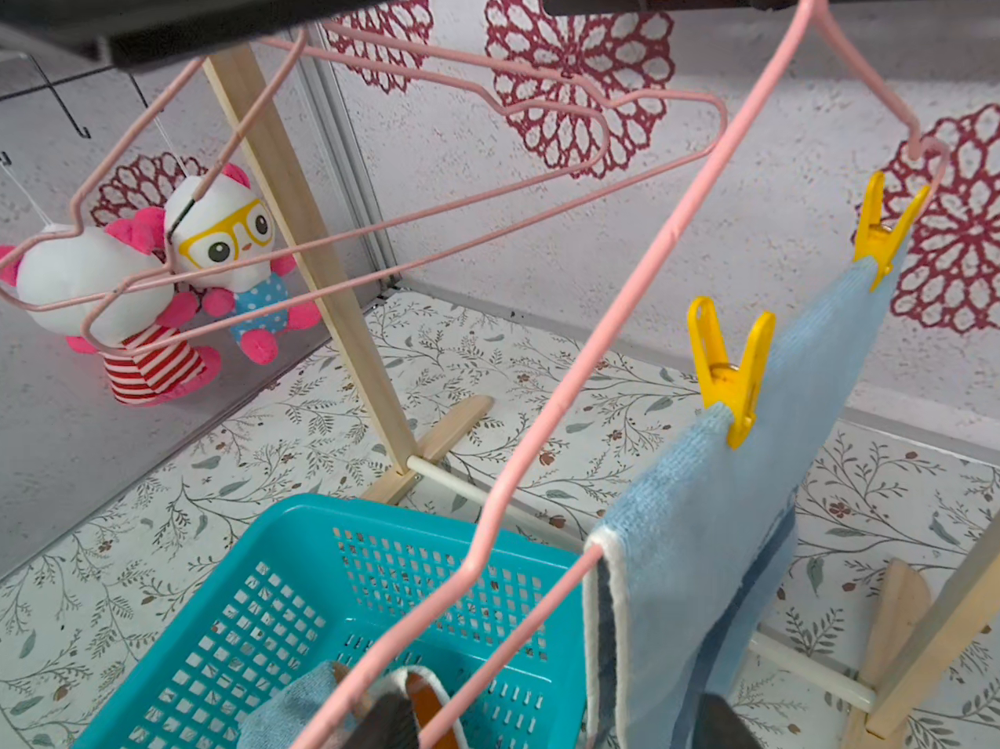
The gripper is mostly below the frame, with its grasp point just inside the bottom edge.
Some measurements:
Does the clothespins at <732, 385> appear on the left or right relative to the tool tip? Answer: Right.
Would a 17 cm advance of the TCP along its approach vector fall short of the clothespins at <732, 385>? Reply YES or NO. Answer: NO.
